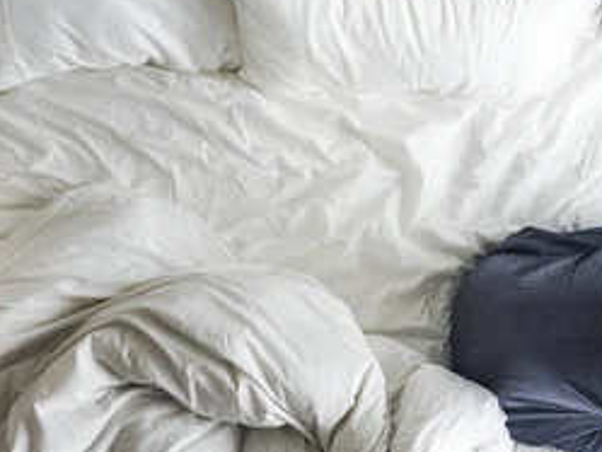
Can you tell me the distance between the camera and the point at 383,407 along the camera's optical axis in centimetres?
149

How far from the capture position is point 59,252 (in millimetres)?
1587

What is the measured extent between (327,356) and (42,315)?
485 millimetres

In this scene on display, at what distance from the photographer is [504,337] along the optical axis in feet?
5.10

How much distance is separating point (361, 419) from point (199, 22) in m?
0.80

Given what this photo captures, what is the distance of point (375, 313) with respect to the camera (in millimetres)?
1729

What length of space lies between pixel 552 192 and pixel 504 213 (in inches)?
4.1

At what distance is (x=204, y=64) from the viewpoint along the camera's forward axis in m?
1.81

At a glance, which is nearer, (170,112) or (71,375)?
(71,375)

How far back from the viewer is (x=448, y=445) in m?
1.44

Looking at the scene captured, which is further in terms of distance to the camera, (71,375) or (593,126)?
(593,126)

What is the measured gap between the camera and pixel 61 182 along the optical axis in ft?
5.83

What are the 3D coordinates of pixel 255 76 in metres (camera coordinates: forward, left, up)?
(1.80, 0.09, 0.28)

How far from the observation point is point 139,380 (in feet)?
4.86

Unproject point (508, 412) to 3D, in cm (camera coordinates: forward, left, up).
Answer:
(163, -37, -33)

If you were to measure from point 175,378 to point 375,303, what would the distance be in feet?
1.44

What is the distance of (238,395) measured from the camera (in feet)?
4.70

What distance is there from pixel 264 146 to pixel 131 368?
0.53 meters

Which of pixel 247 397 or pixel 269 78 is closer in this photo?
pixel 247 397

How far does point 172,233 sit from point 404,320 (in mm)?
454

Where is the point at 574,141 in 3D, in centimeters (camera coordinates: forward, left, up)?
(182, -54, 17)
